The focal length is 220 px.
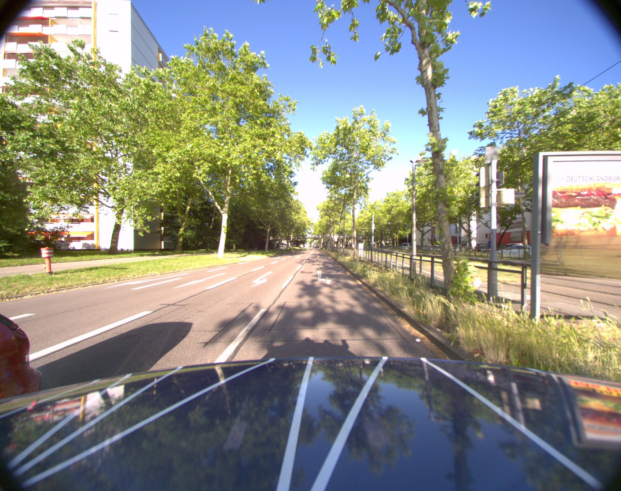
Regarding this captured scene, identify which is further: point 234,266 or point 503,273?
point 234,266

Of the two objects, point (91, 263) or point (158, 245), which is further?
point (158, 245)

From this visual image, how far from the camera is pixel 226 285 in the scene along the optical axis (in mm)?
10067

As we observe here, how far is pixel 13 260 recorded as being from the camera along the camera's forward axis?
13.3 m

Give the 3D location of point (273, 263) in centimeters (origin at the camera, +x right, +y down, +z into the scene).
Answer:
(-373, 153, 2145)

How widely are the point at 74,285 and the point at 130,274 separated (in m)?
2.75

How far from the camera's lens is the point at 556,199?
10.3ft

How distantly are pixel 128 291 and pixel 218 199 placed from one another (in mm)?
20111

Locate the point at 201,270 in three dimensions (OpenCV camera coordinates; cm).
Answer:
(-822, 167, 1626)

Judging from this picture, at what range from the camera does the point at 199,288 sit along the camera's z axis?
9381 mm

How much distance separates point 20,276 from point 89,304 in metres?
7.06

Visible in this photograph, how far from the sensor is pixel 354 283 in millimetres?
9400

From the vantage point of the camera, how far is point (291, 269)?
15.5 metres

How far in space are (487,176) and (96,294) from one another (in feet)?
44.9

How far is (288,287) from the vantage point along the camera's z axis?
897 cm

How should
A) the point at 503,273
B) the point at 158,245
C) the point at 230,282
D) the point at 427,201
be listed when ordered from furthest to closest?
the point at 158,245, the point at 427,201, the point at 230,282, the point at 503,273

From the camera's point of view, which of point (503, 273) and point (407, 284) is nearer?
point (503, 273)

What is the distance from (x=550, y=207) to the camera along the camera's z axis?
315 centimetres

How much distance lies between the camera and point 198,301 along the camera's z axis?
720 centimetres

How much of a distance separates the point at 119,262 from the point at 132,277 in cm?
640

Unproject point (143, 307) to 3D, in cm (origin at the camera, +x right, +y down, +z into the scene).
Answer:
(-503, 178, 654)

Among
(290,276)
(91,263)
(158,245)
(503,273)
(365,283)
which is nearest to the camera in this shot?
(503,273)

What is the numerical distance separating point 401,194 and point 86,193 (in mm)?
41795
